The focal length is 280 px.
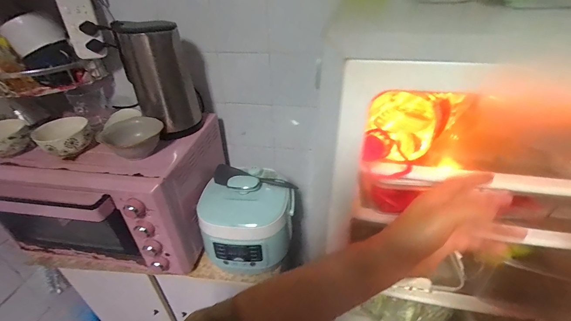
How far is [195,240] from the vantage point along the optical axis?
2.388 ft

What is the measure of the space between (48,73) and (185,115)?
1.136ft

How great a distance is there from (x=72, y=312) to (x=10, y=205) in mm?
623

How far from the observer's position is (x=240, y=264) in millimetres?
689

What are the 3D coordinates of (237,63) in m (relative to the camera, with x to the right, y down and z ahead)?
(-0.139, -0.280, 0.802)

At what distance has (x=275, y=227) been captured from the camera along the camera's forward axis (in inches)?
26.16

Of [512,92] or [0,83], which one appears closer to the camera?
[512,92]

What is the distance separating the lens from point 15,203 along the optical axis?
1.874ft

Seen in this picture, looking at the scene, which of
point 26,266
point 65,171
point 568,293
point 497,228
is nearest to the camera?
point 497,228

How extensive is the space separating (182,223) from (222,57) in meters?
0.468

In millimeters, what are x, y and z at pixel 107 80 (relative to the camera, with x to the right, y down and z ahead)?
(-510, -230, 791)

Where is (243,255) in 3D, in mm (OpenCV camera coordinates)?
(-102, 231, 672)

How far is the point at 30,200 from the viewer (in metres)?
0.585

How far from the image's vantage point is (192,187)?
69.6 centimetres

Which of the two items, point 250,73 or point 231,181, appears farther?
point 250,73

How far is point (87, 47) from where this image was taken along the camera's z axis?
710 mm

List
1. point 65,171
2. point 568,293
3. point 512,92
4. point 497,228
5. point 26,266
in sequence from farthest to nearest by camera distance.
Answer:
1. point 26,266
2. point 65,171
3. point 568,293
4. point 512,92
5. point 497,228

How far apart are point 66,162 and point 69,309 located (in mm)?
662

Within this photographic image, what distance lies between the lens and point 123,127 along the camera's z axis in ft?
2.095

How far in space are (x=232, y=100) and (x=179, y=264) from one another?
0.484m

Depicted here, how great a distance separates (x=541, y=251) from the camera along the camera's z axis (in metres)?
0.547

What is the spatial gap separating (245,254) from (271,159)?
1.181 feet

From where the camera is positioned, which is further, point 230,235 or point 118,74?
point 118,74
